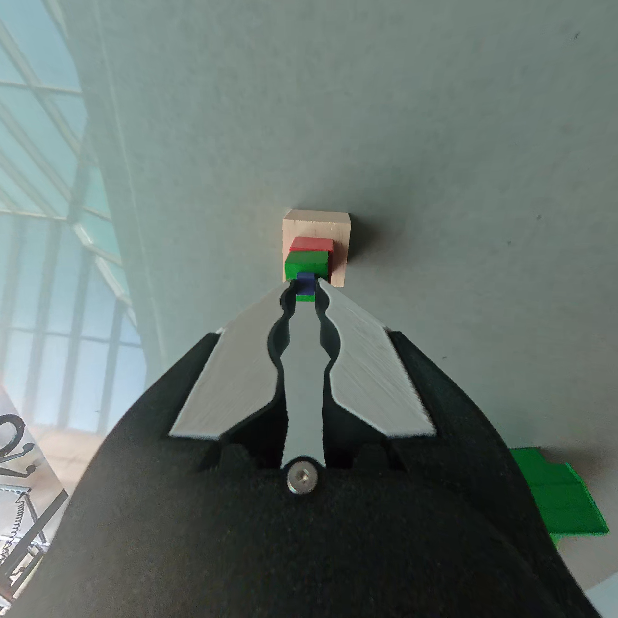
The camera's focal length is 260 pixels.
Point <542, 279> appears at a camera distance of 24.9 cm.
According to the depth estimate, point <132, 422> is 6.6 cm from the camera.
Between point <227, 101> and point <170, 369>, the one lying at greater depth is point <227, 101>.
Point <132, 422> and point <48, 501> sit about 421.7 cm from each other.
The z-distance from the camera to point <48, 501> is 272.2 cm.
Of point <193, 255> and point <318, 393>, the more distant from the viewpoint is point <318, 393>.
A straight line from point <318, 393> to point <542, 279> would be 26.7 cm long.
